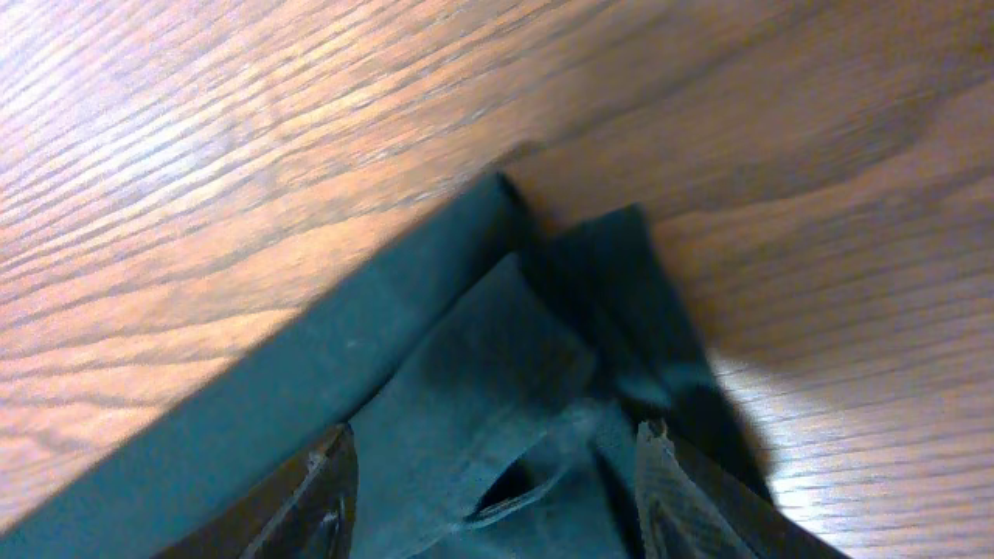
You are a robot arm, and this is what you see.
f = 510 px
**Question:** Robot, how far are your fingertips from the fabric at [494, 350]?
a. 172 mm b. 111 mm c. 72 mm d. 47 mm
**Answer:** d.

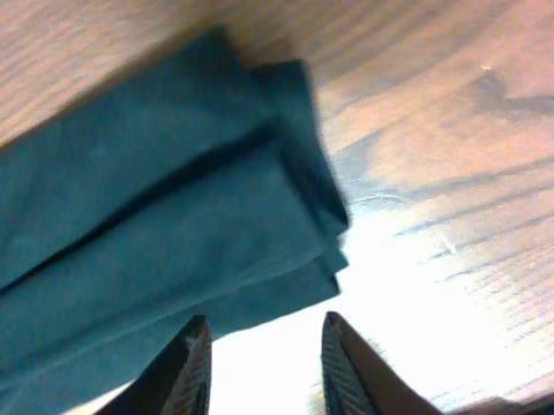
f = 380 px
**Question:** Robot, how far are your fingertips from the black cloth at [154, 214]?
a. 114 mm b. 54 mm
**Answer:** a.

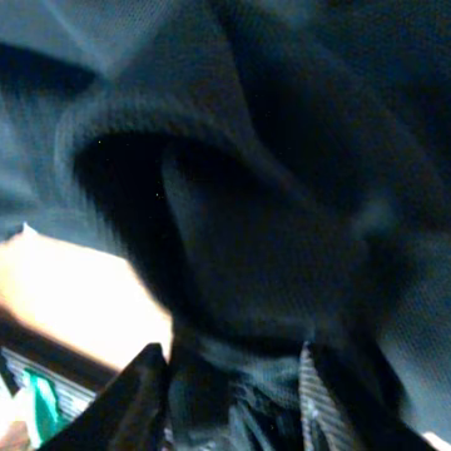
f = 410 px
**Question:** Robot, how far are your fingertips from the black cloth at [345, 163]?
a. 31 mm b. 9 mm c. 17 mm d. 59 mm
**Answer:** d.

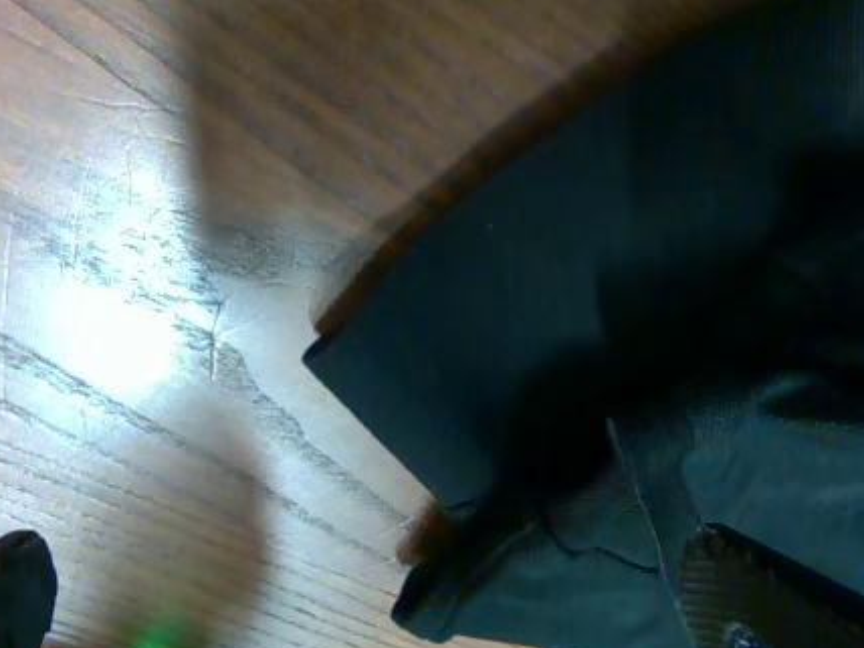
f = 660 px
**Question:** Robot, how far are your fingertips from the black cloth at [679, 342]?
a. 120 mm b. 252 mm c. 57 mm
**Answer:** a.

